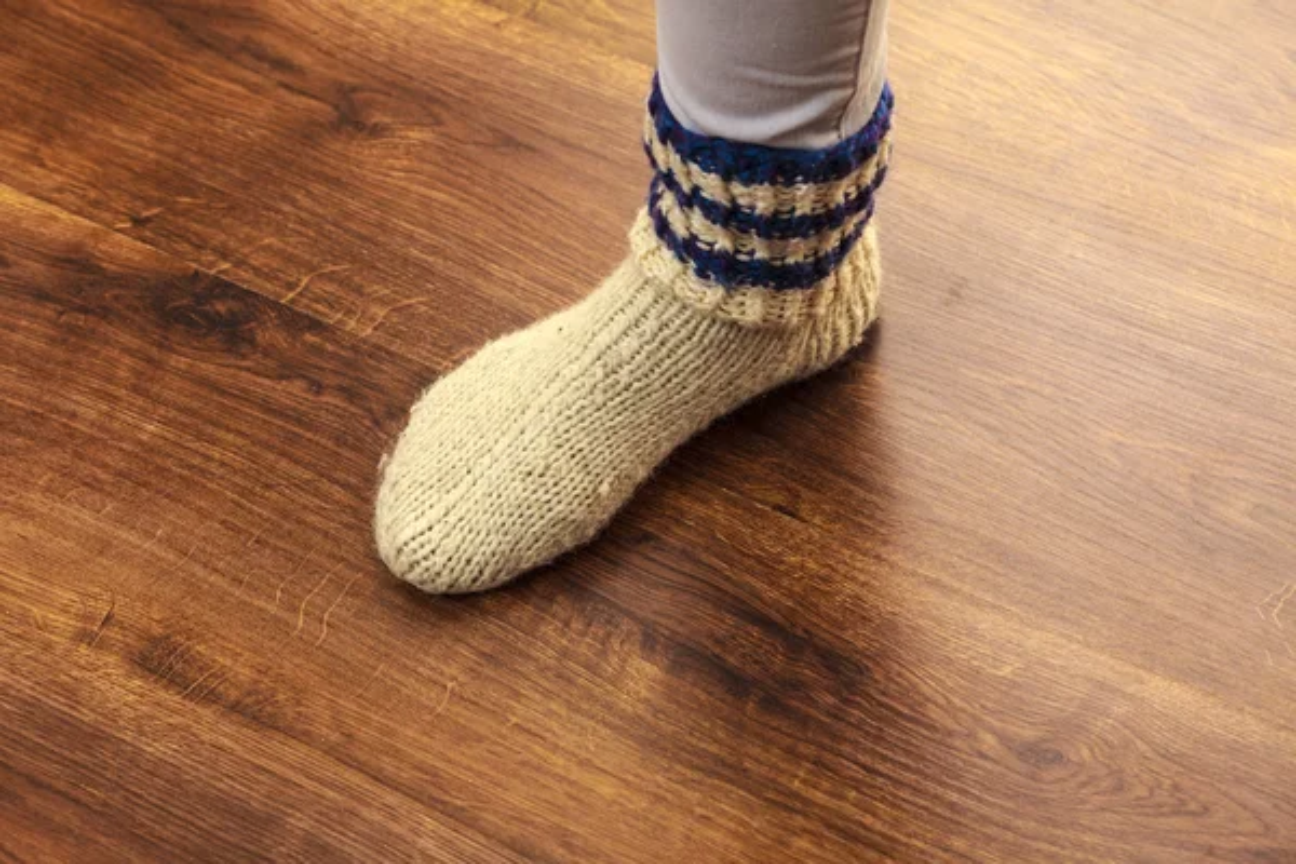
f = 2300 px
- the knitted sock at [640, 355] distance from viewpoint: 93.4 cm
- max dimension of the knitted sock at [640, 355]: 27.5 cm
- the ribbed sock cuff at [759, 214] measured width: 8.6 cm
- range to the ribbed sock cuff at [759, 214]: 85.3 cm
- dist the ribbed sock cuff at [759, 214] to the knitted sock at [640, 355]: 10.5 cm
